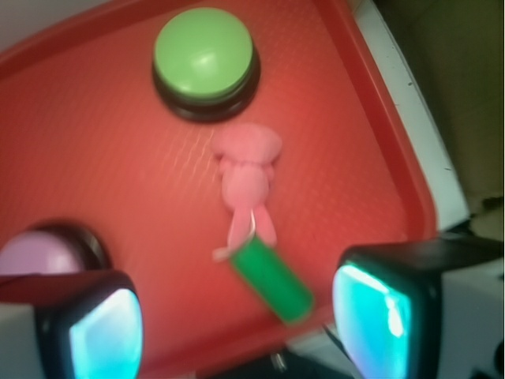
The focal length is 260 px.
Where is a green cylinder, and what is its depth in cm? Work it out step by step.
Location: (256, 262)
Edges: (243, 247), (306, 317)
Span in the image = sqrt((306 - 243)^2 + (317 - 247)^2) = 94 px
Real span ≈ 6.7 cm
Depth = focal length * real span / span in the image = 260 * 6.7 / 94 = 18.5 cm
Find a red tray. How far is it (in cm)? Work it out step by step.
Location: (95, 153)
Edges: (79, 221), (389, 96)
Span in the image = sqrt((389 - 79)^2 + (221 - 96)^2) = 334 px
Real span ≈ 26.9 cm
Depth = focal length * real span / span in the image = 260 * 26.9 / 334 = 20.9 cm
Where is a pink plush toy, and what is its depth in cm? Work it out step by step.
Location: (248, 148)
Edges: (243, 124), (258, 236)
Span in the image = sqrt((258 - 243)^2 + (236 - 124)^2) = 113 px
Real span ≈ 7.7 cm
Depth = focal length * real span / span in the image = 260 * 7.7 / 113 = 17.7 cm
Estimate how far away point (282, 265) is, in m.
0.18
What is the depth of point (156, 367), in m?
0.19
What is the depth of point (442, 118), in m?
0.21
